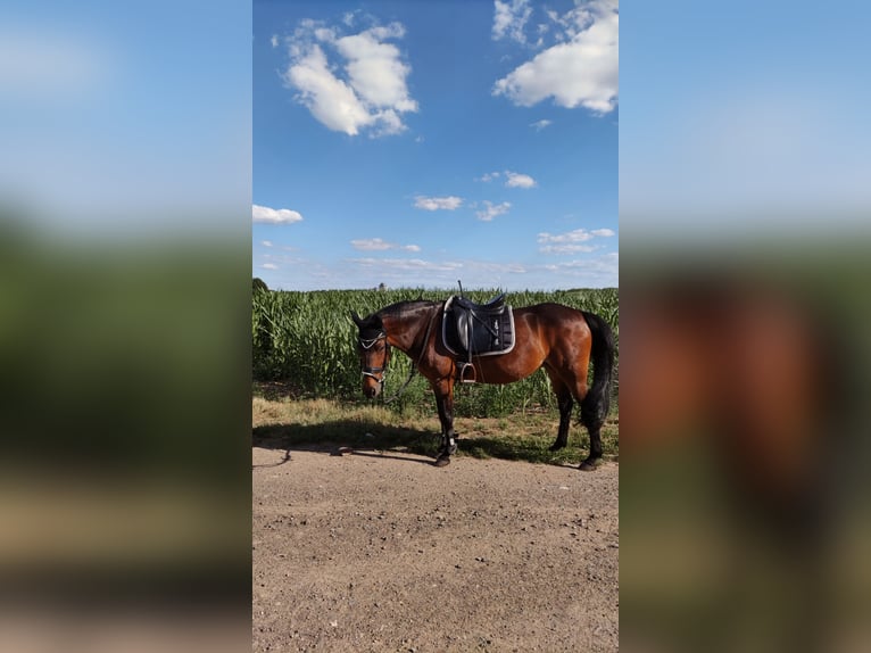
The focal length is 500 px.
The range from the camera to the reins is 15.4 ft.
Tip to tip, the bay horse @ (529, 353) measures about 7.7 ft.
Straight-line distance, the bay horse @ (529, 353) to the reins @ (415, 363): 3.5 ft.
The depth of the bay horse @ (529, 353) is 15.1 ft.
